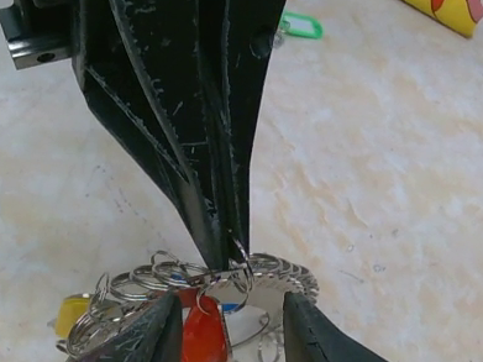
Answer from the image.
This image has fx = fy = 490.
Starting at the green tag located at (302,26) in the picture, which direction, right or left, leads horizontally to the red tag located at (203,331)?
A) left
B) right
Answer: A) left
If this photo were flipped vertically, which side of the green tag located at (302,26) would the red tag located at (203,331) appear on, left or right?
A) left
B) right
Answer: A) left
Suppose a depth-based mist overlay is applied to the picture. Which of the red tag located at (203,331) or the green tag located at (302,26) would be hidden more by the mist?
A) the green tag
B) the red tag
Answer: A) the green tag
